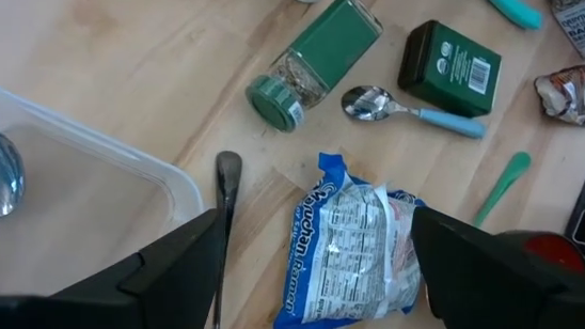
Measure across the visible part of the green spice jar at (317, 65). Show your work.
Physical span ≈ 4.0 cm
Edge pixels: (294, 41), (336, 84)
Span in the image = √((336 − 294)² + (84 − 41)²) = 60 px
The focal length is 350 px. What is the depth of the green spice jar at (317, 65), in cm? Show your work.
Depth = focal length × physical span ÷ span in the image = 350 × 4.0 ÷ 60 = 23.3 cm
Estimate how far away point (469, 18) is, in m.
0.341
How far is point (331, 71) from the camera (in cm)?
23.9
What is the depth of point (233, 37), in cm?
26.0
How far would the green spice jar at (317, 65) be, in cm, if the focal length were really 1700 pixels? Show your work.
Depth = focal length × physical span ÷ span in the image = 1700 × 4.0 ÷ 60 = 113.3 cm
